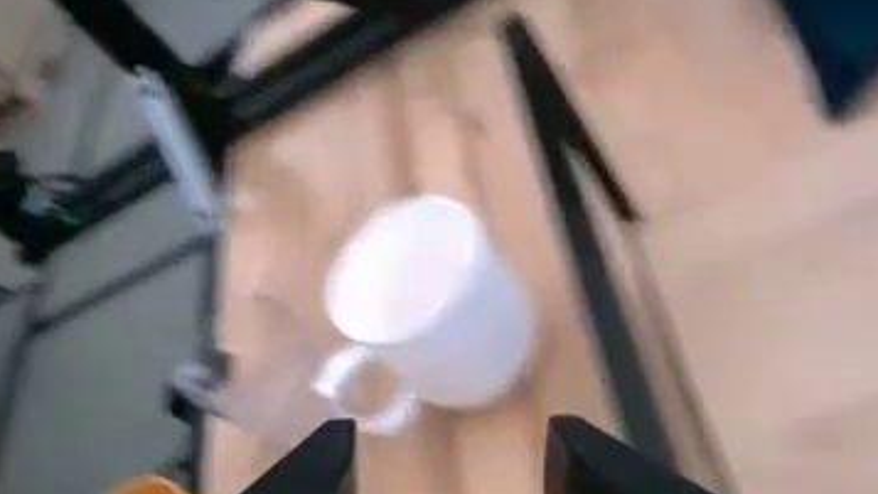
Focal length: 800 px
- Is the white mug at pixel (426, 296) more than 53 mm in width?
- yep
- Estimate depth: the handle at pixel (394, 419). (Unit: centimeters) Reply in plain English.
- From the lens, the handle at pixel (394, 419) is about 43.6 cm away.
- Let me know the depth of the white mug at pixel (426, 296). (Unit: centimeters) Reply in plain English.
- The camera sees the white mug at pixel (426, 296) at a depth of 37.3 cm.
